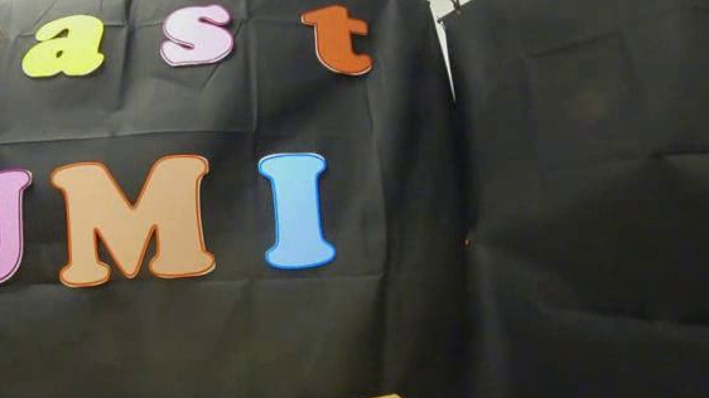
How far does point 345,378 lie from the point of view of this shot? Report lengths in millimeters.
Point 345,378 sits about 1062 mm away.
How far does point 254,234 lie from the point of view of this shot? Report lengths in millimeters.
Point 254,234 sits about 1065 mm away.
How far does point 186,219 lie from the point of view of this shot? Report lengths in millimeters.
Point 186,219 sits about 994 mm away.
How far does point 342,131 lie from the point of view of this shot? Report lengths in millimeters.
Point 342,131 sits about 1247 mm away.
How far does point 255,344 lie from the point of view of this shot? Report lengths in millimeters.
Point 255,344 sits about 996 mm away.
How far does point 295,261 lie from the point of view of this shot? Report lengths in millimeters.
Point 295,261 sits about 1075 mm away.
